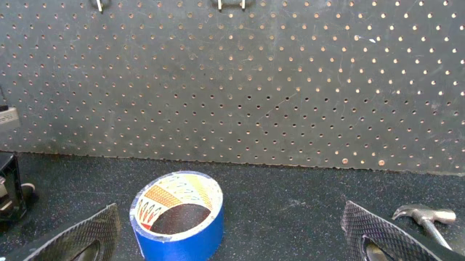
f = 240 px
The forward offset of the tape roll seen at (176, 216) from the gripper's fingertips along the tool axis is 125 millimetres.
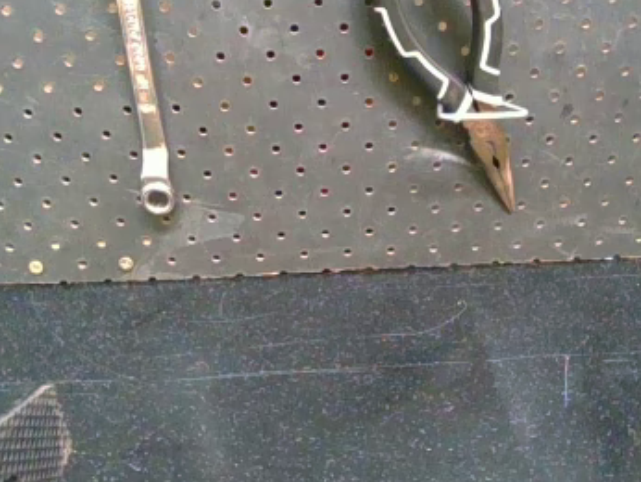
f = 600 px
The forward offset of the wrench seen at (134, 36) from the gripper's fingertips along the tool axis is 224 millimetres.
